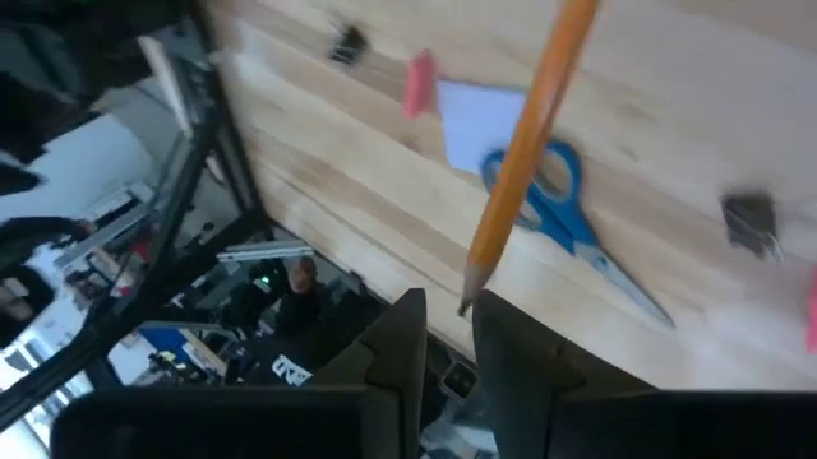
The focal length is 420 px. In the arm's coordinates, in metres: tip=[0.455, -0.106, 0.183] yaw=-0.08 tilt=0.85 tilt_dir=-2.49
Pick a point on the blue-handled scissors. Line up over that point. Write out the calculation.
Blue-handled scissors: pixel (559, 222)
Spot straight below the gripper: (679, 43)
Offset right in the image: about -0.017 m
Offset up in the image: about -0.137 m
Image right, in the arm's axes = (cos(yaw), sin(yaw)) = (cos(-0.08), sin(-0.08)) = (0.997, -0.080)
Image up, in the arm's axes = (-sin(yaw), cos(yaw)) = (0.080, 0.997)
Move = offset right * image right + offset up * image up = -0.017 * (0.997, -0.080) + (-0.137) * (0.080, 0.997) = (-0.028, -0.135) m
Goal = tip + move = (0.455, -0.106) + (-0.028, -0.135) = (0.427, -0.241) m
Distance to move = sqrt((-0.028)^2 + (-0.135)^2) = 0.138 m
Lined up already (within 0.02 m)? 0.138 >= 0.02, so no
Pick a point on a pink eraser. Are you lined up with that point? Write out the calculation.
Pink eraser: pixel (421, 64)
Spot straight below the gripper: (679, 43)
Offset right in the image: about -0.144 m
Offset up in the image: about -0.054 m
Image right, in the arm's axes = (cos(yaw), sin(yaw)) = (cos(-0.08), sin(-0.08)) = (0.997, -0.080)
Image up, in the arm's axes = (-sin(yaw), cos(yaw)) = (0.080, 0.997)
Move = offset right * image right + offset up * image up = -0.144 * (0.997, -0.080) + (-0.054) * (0.080, 0.997) = (-0.148, -0.042) m
Goal = tip + move = (0.455, -0.106) + (-0.148, -0.042) = (0.307, -0.148) m
Distance to move = sqrt((-0.148)^2 + (-0.042)^2) = 0.154 m
Lined up (within 0.02 m)? 0.154 >= 0.02, so no
